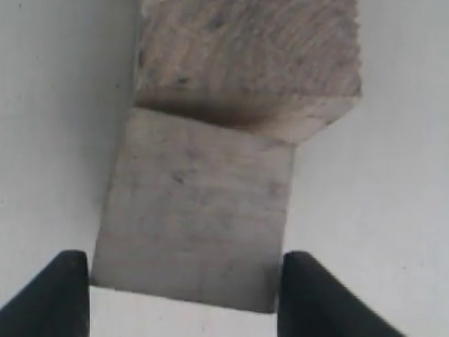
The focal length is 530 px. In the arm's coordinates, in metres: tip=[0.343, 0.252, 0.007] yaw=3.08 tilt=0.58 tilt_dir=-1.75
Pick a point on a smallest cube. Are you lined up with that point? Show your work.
Smallest cube: at (195, 229)
Going straight down, the gripper lands at: (180, 283)
Offset right in the picture ~ 0.001 m
Offset up in the picture ~ 0.012 m
Picture right, in the arm's axes = (cos(yaw), sin(yaw)) = (cos(3.08), sin(3.08)) = (-0.998, 0.062)
Picture up, in the arm's axes = (-sin(yaw), cos(yaw)) = (-0.062, -0.998)
Move = offset right * picture right + offset up * picture up = 0.001 * (-0.998, 0.062) + 0.012 * (-0.062, -0.998) = (-0.002, -0.012) m
New position = tip + move = (0.343, 0.252) + (-0.002, -0.012) = (0.341, 0.240) m
Length of the move = sqrt((-0.002)**2 + (-0.012)**2) = 0.012 m
Lined up (within 0.02 m)? 0.012 < 0.02, so yes
